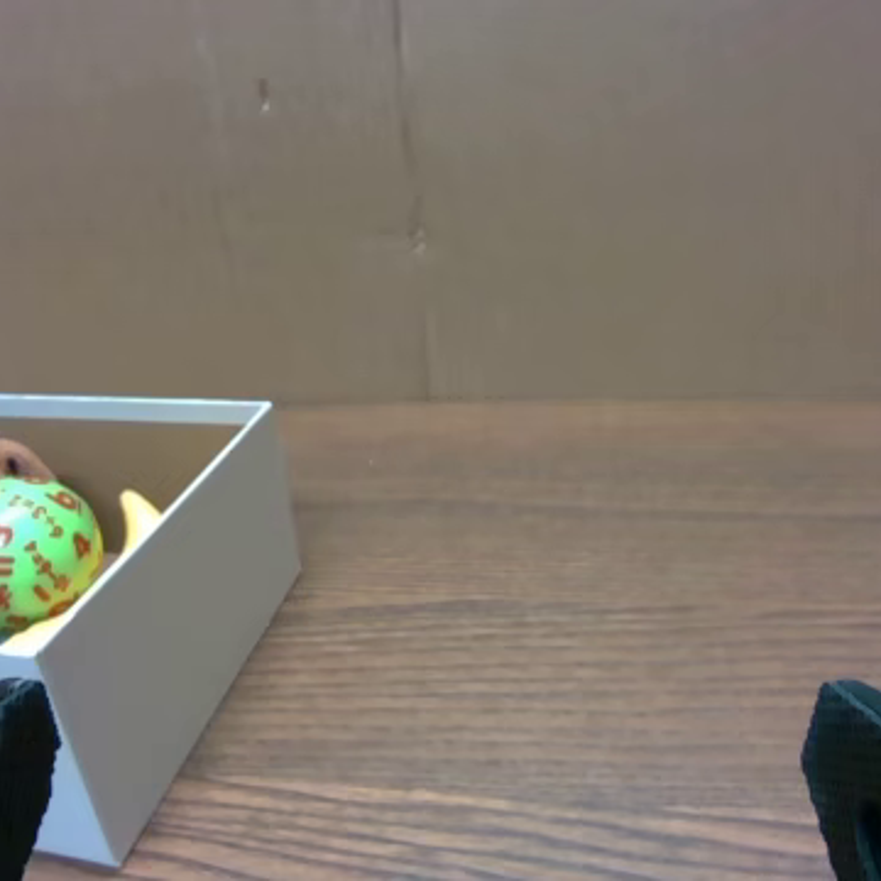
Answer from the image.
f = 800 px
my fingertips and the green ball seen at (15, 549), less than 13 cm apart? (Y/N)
N
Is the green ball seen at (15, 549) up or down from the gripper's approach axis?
down
